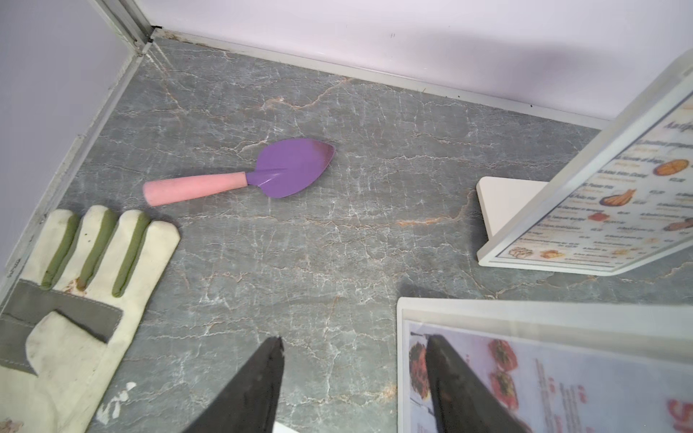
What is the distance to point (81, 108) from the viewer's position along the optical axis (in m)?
0.341

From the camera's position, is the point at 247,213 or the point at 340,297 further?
the point at 247,213

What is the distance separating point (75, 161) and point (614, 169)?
0.547m

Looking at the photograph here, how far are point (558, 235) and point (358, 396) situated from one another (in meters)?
0.246

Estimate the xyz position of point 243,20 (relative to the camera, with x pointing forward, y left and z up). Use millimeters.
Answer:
(368, 160, 273)

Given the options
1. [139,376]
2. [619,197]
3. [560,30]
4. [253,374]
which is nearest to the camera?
[253,374]

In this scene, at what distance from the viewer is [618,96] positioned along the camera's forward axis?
34.9cm

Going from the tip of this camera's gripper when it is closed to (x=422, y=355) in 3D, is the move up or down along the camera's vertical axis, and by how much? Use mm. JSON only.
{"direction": "down", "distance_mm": 66}

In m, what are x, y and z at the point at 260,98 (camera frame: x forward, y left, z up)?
(0.348, 0.128, 0.154)

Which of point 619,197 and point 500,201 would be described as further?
point 500,201

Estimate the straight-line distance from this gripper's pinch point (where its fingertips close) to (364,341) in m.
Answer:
0.185

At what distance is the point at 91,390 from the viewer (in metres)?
0.234

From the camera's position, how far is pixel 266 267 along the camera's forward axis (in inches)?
10.99

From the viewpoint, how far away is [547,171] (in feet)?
1.101

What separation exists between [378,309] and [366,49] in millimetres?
343

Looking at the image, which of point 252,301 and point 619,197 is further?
point 252,301

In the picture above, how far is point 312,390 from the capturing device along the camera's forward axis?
9.69 inches

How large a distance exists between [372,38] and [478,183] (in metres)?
0.242

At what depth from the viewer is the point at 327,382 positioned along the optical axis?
248 millimetres

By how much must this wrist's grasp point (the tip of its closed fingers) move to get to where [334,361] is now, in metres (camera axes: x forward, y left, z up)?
(0.159, 0.015, -0.095)

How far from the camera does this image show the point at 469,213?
1.020 feet

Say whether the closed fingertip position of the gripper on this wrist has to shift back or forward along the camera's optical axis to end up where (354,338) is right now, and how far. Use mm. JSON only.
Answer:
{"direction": "forward", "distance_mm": 167}

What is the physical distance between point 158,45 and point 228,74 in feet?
0.398

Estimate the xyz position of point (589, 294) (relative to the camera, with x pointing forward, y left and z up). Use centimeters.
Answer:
(29.0, -28.7, -9.1)

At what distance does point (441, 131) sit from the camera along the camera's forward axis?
34.7cm

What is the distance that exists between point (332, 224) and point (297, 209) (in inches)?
1.84

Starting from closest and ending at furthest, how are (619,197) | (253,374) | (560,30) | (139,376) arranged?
(253,374)
(619,197)
(139,376)
(560,30)
